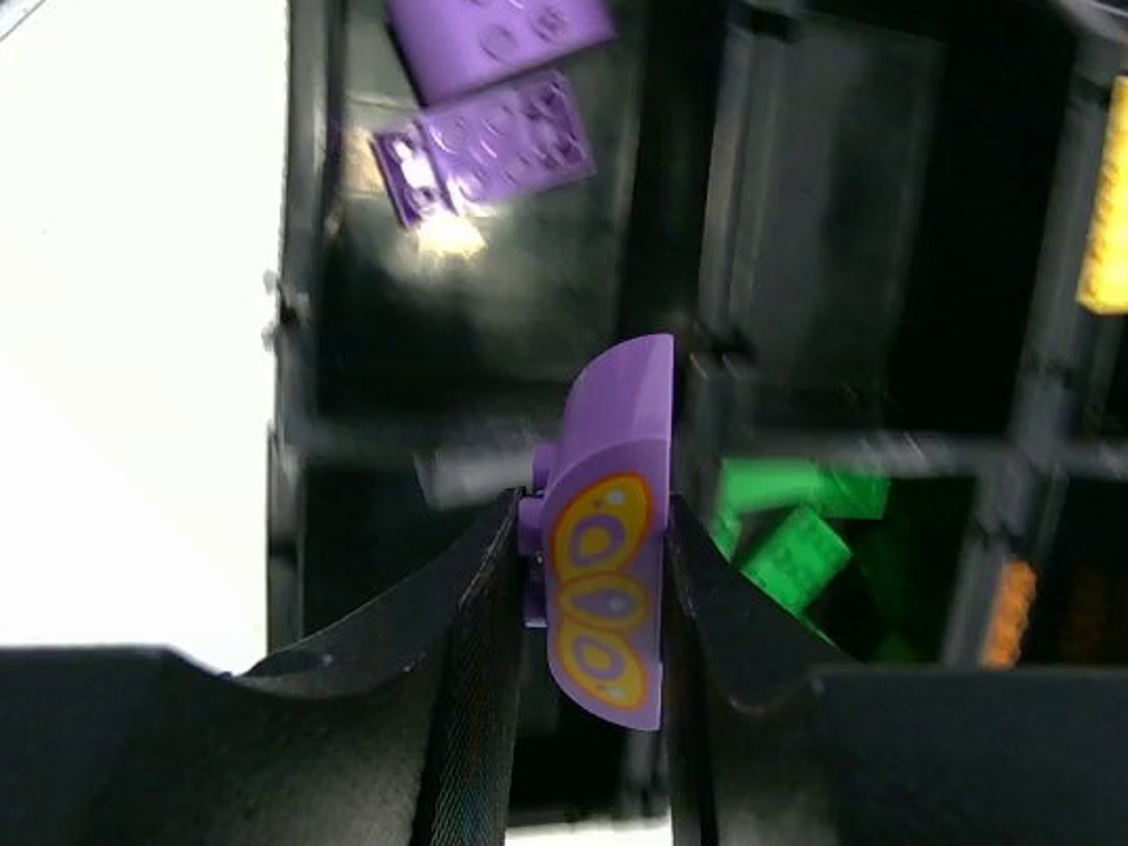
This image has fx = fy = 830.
<question>I'd like to know the width of the purple curved lego at [607, 592]. (in cm)</question>
<answer>2.0 centimetres</answer>
<question>Okay, and how long is the purple curved lego at [607, 592]? (in cm)</question>
<answer>5.9 centimetres</answer>
<question>What distance separates the purple curved lego at [607, 592] from the camera? (in cm)</question>
<answer>12.7 centimetres</answer>
